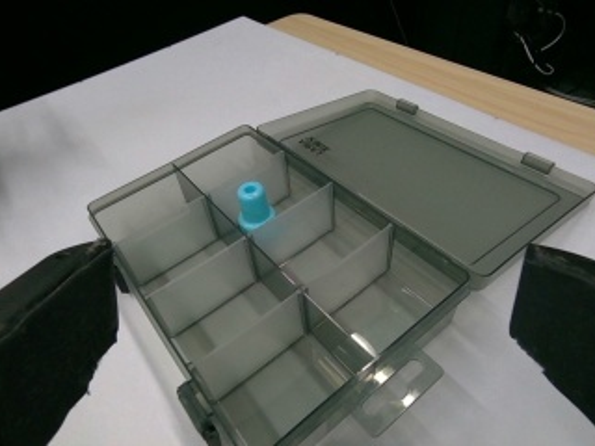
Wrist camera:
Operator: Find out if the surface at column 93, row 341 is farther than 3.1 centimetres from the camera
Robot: Yes
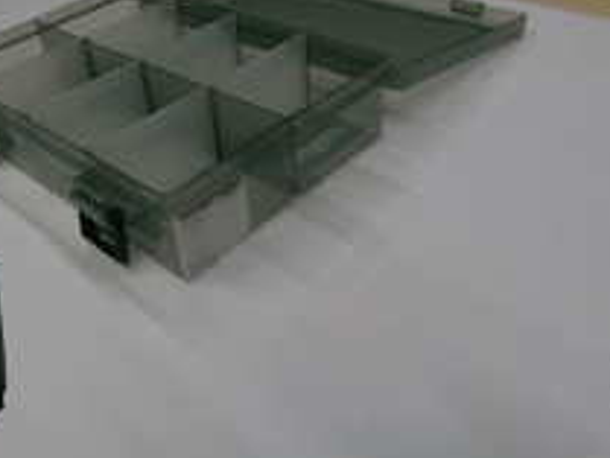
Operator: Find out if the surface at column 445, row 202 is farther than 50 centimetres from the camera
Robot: No
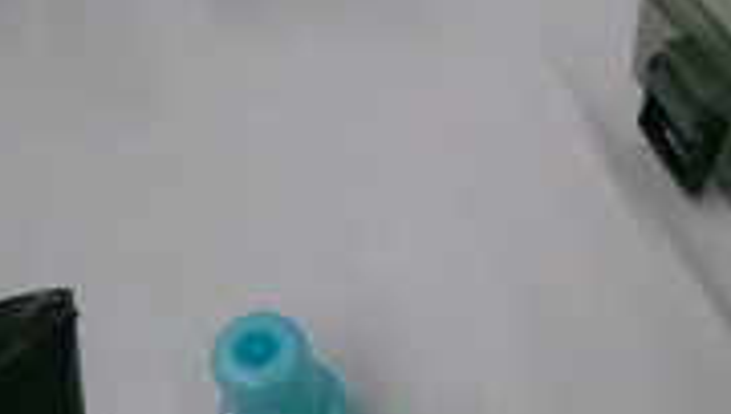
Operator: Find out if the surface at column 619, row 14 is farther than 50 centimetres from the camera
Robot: No
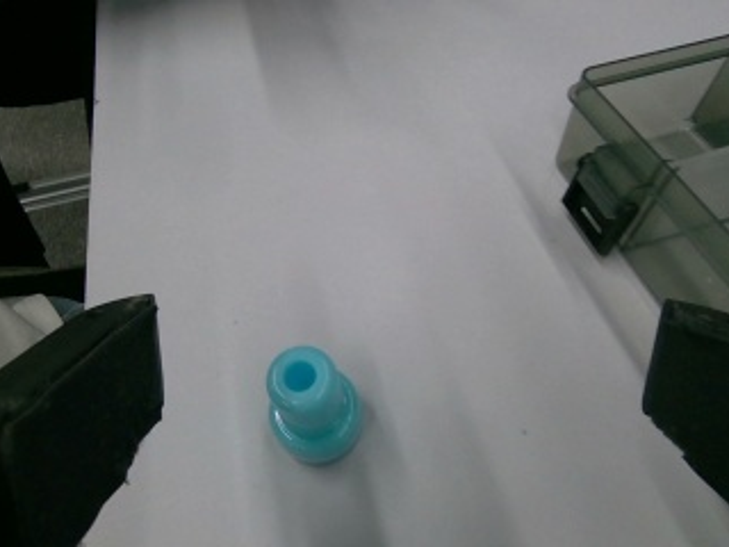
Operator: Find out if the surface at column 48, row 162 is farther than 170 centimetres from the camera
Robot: No
